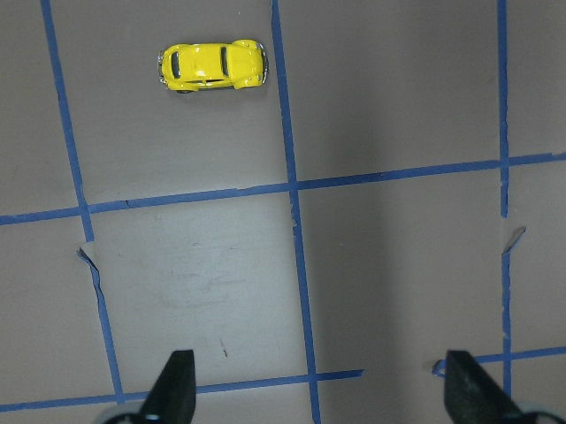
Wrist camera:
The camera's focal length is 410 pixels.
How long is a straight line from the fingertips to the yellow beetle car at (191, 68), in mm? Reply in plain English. Straight-line range from the fingertips to the yellow beetle car at (191, 68): 345 millimetres.
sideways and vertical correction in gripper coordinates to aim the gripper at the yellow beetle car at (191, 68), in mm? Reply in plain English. The sideways and vertical offset from the gripper's axis to the yellow beetle car at (191, 68) is 110 millimetres to the left and 175 millimetres up.
